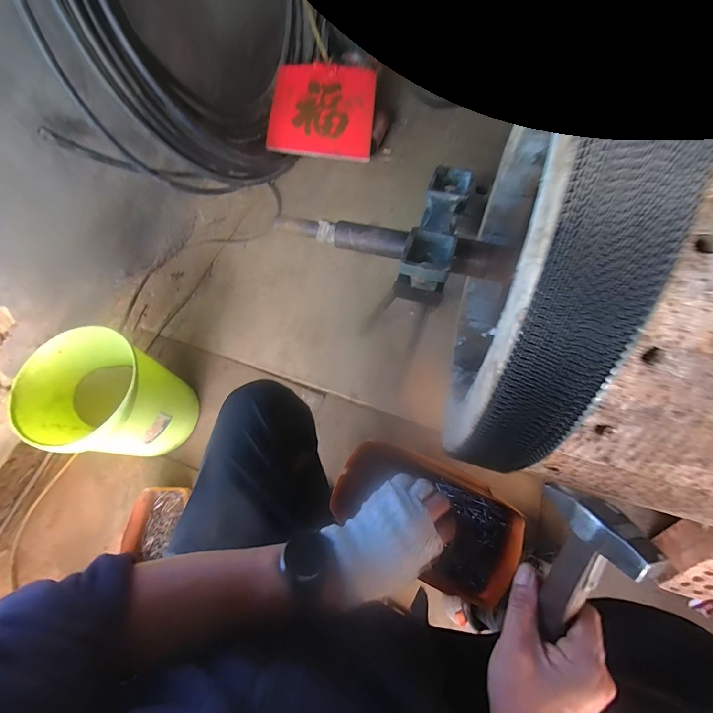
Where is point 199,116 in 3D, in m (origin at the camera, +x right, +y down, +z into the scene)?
(-0.504, -0.769, 1.102)

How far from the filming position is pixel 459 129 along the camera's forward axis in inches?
48.18

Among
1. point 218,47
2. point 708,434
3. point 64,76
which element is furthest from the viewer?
point 218,47

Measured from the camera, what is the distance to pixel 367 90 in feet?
3.707

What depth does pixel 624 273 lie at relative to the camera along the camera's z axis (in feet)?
0.852

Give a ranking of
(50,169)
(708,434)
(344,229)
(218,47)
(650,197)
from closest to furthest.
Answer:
1. (650,197)
2. (708,434)
3. (344,229)
4. (50,169)
5. (218,47)

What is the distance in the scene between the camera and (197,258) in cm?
108.7

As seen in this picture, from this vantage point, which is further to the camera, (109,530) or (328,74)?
(328,74)

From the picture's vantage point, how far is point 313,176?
3.890 ft

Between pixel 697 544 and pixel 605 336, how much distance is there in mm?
629

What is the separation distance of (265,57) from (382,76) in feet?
1.487

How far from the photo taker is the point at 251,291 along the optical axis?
103.2 cm

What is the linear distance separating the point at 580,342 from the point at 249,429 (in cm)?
41.9

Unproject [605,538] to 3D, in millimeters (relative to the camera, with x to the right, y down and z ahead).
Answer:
(173, 127, 239)

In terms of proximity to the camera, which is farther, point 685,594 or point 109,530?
point 109,530

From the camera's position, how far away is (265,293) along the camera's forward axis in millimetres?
1029

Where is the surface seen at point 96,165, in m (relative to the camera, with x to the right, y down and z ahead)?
(-0.657, -0.483, 0.871)

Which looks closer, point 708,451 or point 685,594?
point 708,451

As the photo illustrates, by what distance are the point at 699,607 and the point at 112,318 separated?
5.057 feet

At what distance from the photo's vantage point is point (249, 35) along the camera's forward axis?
1166 mm

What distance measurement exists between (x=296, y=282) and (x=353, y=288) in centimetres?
18.0

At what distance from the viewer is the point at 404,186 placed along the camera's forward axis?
117.8cm

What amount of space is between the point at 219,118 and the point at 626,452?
146.7cm
